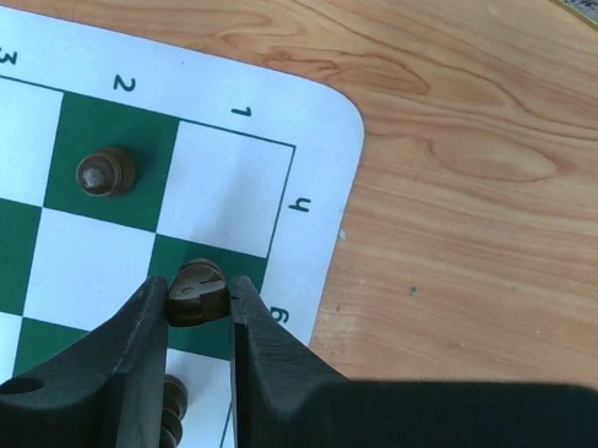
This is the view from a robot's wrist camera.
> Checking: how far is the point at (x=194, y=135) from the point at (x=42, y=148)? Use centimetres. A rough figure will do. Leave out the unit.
5
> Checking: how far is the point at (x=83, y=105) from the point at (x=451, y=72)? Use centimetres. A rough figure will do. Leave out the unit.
12
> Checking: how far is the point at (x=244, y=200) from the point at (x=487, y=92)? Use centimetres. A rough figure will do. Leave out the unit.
9
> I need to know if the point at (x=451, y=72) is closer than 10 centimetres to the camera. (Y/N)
N.
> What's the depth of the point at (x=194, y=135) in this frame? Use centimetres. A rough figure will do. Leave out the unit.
16
